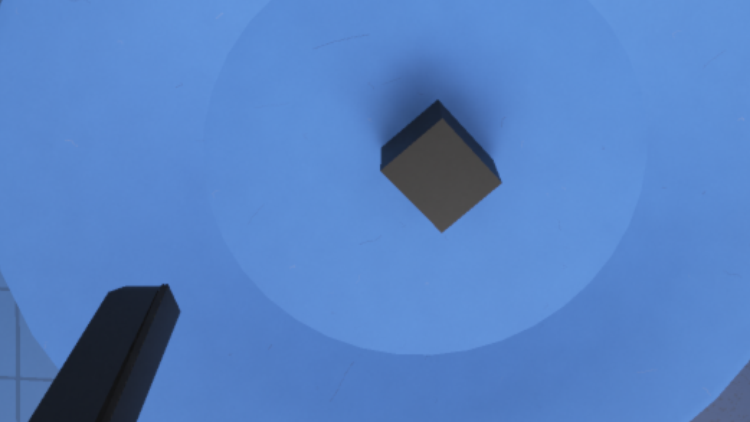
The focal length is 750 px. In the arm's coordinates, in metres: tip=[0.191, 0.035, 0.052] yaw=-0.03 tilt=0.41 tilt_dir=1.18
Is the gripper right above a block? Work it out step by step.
Block: pixel (439, 166)
Where the gripper would land: (457, 115)
Gap right in the picture ≈ -0.007 m
Gap up in the picture ≈ -0.007 m
Picture right, in the arm's axes = (cos(yaw), sin(yaw)) = (cos(-0.03), sin(-0.03)) = (1.000, -0.030)
Picture up, in the arm's axes = (-sin(yaw), cos(yaw)) = (0.030, 1.000)
Move = gap right × picture right + gap up × picture up = -0.007 × (1.000, -0.030) + (-0.007) × (0.030, 1.000) = (-0.007, -0.007) m
New position = tip + move = (0.191, 0.035) + (-0.007, -0.007) = (0.184, 0.028) m
Distance to move = √((-0.007)² + (-0.007)²) = 0.010 m
Lined up (within 0.02 m)? 0.010 < 0.02, so yes
